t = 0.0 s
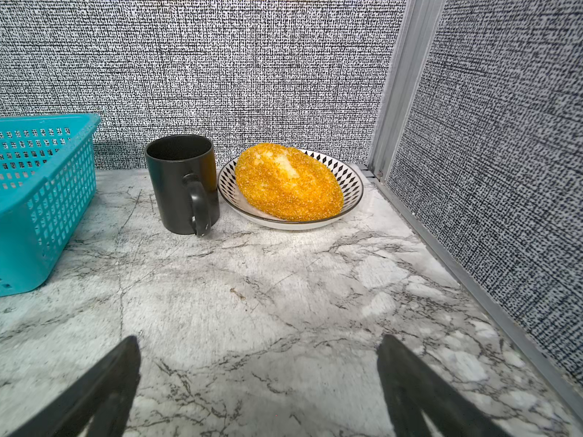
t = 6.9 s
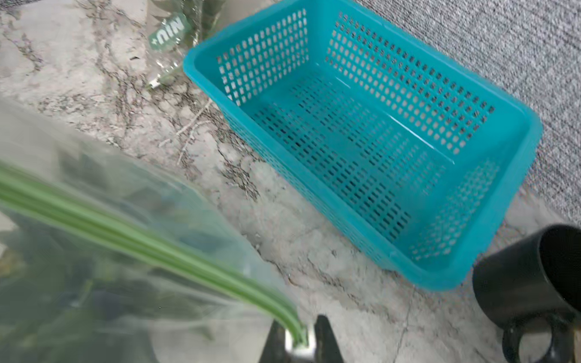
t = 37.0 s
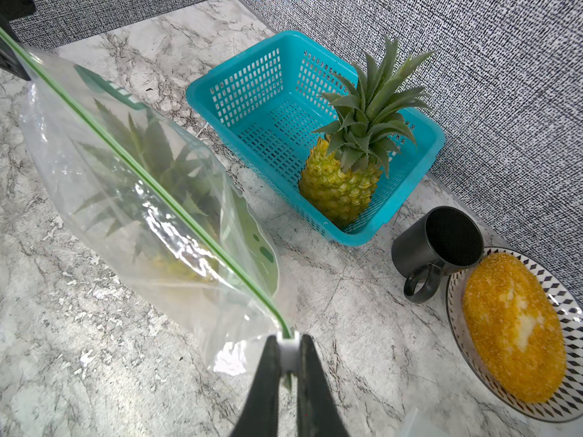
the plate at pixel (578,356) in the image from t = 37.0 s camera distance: 0.355 m
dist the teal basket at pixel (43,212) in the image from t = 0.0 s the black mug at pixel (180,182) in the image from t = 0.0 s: 0.133 m
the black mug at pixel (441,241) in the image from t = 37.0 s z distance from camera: 0.381 m
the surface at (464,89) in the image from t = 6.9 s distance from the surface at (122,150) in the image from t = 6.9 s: 0.454 m
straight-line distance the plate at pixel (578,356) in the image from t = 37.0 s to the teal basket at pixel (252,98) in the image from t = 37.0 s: 0.650 m
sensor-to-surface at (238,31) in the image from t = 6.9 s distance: 0.366 m
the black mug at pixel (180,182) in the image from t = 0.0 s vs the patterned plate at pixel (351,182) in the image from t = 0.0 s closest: the black mug
